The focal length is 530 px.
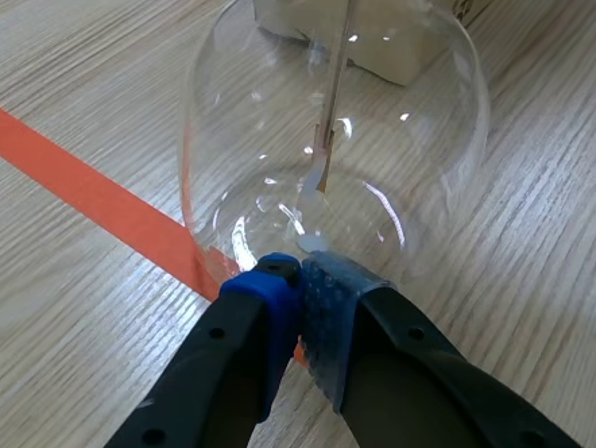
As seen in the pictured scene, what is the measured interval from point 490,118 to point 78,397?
21.8 centimetres

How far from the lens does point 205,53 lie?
27.2 centimetres

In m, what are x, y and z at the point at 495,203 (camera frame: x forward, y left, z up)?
(0.229, -0.082, 0.008)

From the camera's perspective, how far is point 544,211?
0.228 metres

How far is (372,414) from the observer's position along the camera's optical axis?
11.2cm

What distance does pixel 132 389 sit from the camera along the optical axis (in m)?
0.166

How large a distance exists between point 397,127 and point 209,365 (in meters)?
0.185

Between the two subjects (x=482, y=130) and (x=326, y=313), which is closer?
(x=326, y=313)

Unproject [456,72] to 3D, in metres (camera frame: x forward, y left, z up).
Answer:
(0.282, -0.080, 0.077)

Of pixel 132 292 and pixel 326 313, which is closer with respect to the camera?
pixel 326 313

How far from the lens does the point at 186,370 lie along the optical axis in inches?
3.57

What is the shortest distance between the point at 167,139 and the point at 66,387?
0.118 metres

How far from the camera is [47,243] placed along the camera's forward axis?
0.198 metres

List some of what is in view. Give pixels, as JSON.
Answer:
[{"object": "flask", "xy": [336, 109]}]

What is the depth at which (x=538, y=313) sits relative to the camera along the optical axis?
0.644 ft

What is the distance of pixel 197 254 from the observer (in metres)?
0.200

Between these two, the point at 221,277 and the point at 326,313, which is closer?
the point at 326,313

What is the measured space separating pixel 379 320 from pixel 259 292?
29 millimetres
